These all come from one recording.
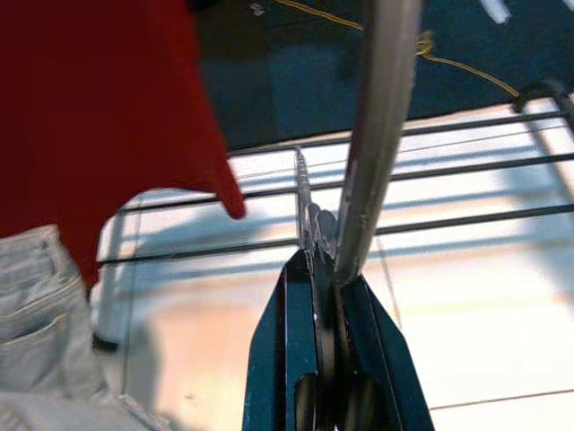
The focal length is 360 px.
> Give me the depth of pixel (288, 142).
0.881 m
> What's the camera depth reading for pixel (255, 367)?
0.067 m
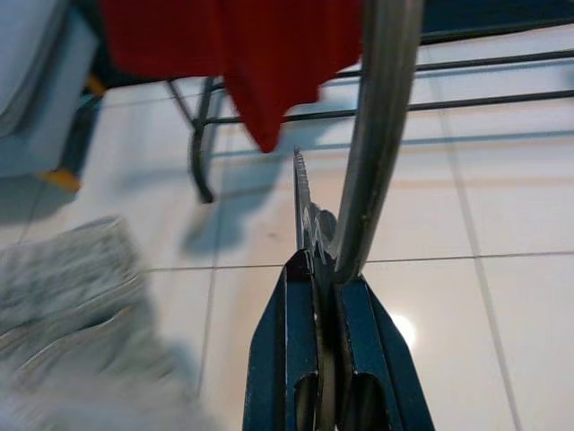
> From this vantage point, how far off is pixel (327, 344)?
0.073 m
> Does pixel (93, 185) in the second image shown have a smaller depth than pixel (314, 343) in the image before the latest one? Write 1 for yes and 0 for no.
0
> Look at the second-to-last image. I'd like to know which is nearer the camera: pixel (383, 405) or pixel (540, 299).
Pixel (383, 405)
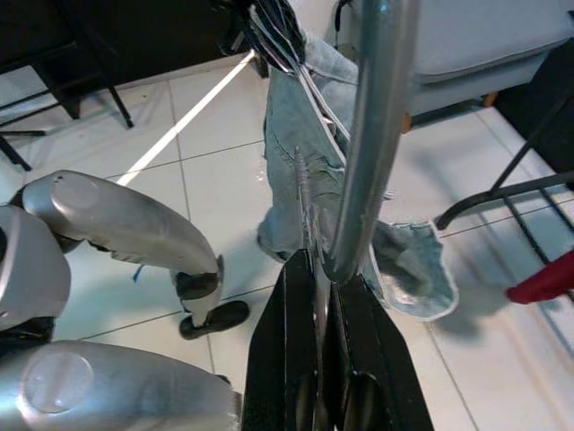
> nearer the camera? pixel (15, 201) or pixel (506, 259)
Pixel (15, 201)
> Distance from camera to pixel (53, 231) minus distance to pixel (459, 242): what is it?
-0.677 m
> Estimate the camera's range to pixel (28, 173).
1.311 m
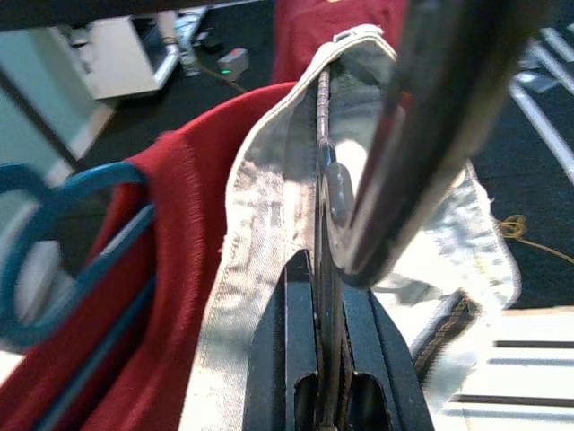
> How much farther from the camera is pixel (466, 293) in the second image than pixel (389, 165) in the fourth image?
0.567 m
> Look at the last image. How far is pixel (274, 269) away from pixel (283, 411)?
0.062 m
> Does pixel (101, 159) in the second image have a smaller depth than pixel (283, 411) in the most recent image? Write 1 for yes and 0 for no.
0
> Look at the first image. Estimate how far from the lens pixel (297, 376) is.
0.065 m
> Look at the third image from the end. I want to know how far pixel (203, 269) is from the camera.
0.766 m
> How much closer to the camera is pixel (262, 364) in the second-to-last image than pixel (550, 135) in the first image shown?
0.767 m
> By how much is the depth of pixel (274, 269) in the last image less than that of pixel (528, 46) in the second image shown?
0.710 m
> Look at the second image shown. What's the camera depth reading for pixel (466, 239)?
0.672 m
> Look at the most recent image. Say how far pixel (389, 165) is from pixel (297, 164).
0.075 m
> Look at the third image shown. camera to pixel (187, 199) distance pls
1.214 m
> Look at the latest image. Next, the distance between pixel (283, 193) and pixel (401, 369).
0.077 m
